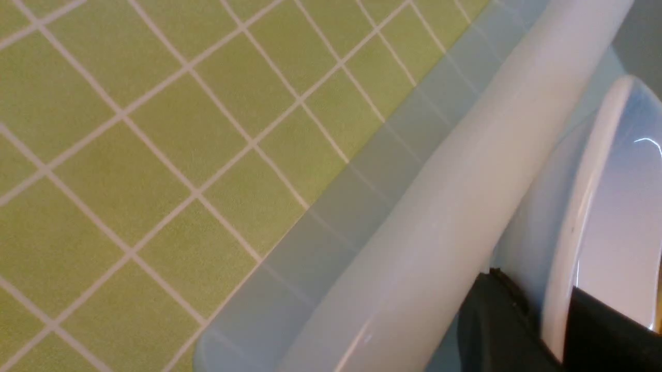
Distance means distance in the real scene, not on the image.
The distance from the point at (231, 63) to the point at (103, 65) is 60 millimetres.
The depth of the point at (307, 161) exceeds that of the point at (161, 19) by 36 millimetres.
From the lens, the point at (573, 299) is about 100 millimetres away.
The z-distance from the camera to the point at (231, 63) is 239 millimetres.
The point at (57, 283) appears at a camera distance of 186 millimetres.
